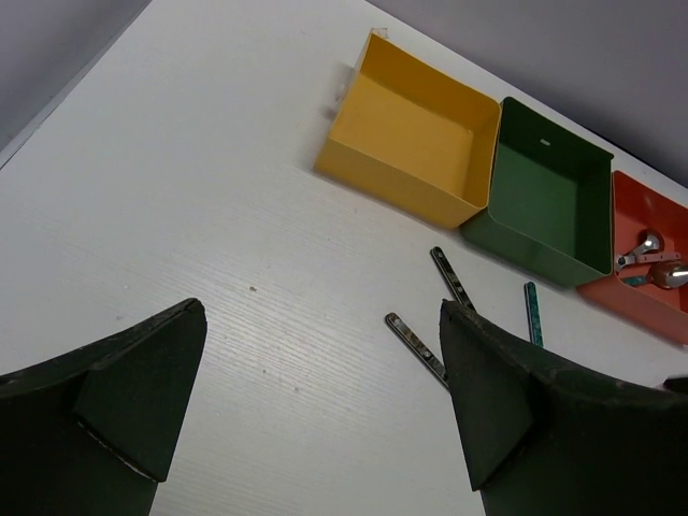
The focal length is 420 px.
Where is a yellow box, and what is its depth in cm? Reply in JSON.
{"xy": [412, 139], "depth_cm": 55.8}
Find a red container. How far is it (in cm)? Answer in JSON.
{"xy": [660, 311], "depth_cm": 53.4}
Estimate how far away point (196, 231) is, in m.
0.417
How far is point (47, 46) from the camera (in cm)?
44.7
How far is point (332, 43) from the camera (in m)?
0.579
